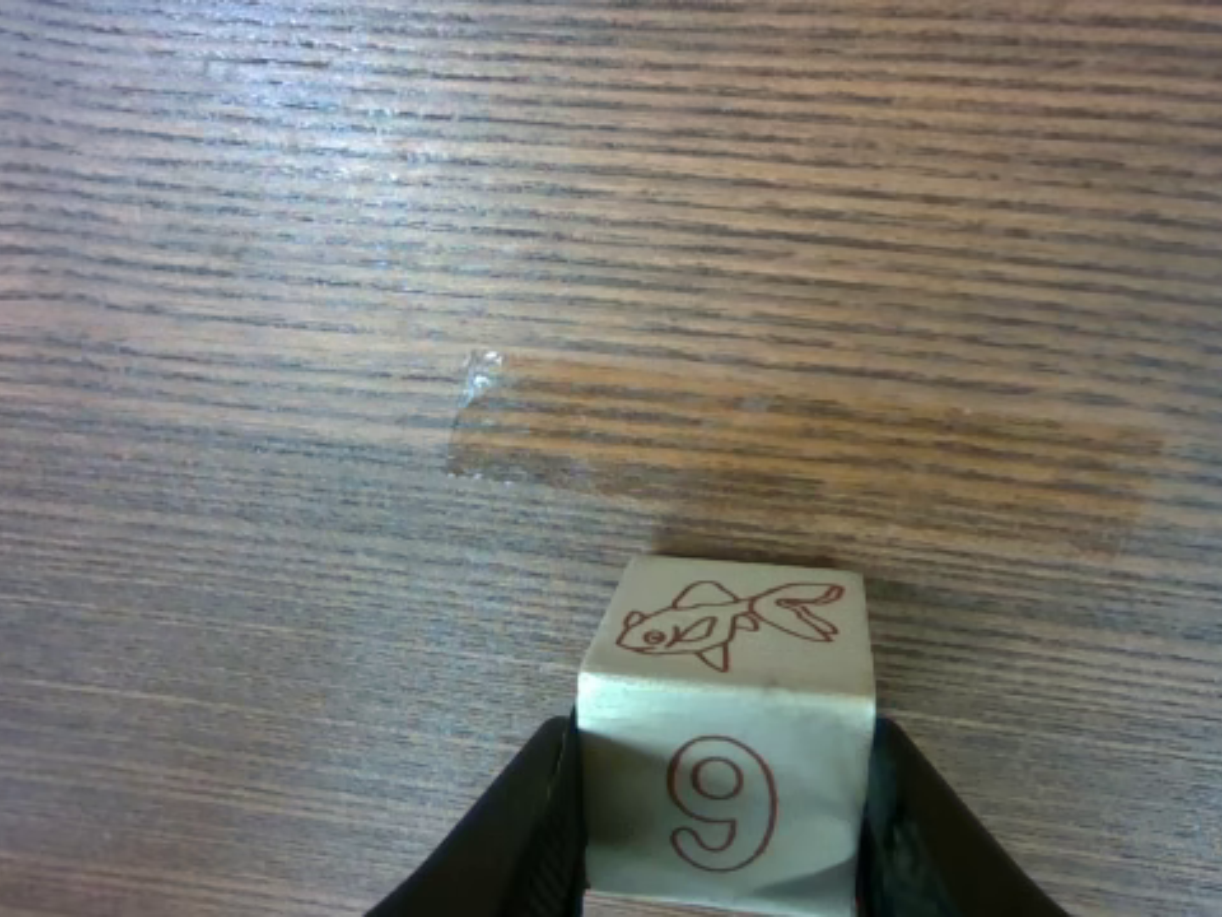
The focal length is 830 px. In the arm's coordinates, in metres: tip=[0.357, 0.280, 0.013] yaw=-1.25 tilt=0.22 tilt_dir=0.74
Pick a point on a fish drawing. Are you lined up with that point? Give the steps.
Fish drawing: at (696, 625)
Going straight down, the gripper lands at: (723, 759)
Gap right in the picture ≈ -0.003 m
Gap up in the picture ≈ 0.016 m
Picture right, in the arm's axes = (cos(yaw), sin(yaw)) = (cos(-1.25), sin(-1.25)) = (0.315, -0.949)
Picture up, in the arm's axes = (-sin(yaw), cos(yaw)) = (0.949, 0.315)
Move = gap right × picture right + gap up × picture up = -0.003 × (0.315, -0.949) + 0.016 × (0.949, 0.315) = (0.014, 0.008) m
Target = tip + move = (0.357, 0.280) + (0.014, 0.008) = (0.371, 0.288) m
Distance to move = √(0.014² + 0.008²) = 0.016 m
Lined up (within 0.02 m)? 0.016 < 0.02, so yes
